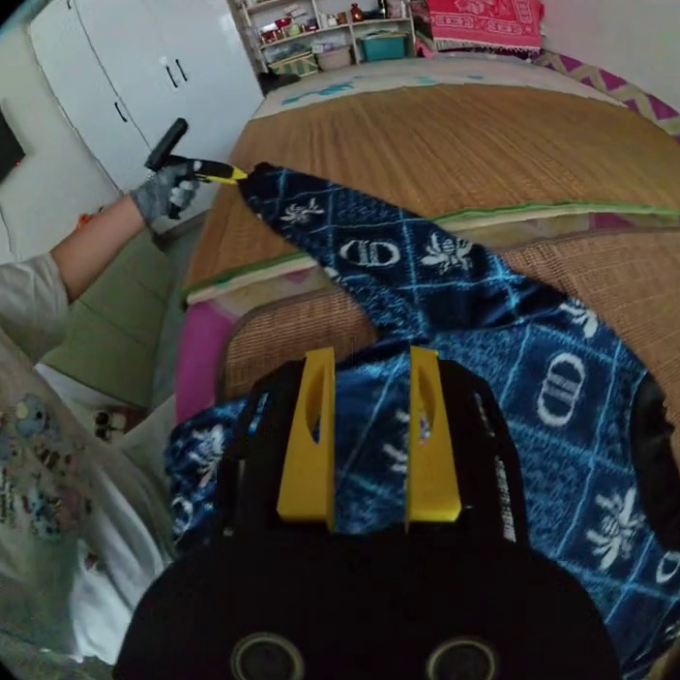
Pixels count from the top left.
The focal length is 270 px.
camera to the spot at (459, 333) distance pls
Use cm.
Approx. 30 centimetres.
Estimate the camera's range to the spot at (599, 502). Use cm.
Approx. 17 centimetres.
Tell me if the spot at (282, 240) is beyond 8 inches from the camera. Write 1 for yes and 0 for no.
1
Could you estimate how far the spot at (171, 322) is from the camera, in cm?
Approx. 170 centimetres.
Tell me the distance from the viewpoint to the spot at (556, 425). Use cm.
Approx. 22 centimetres.
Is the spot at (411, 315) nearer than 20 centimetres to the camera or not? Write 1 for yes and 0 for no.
0
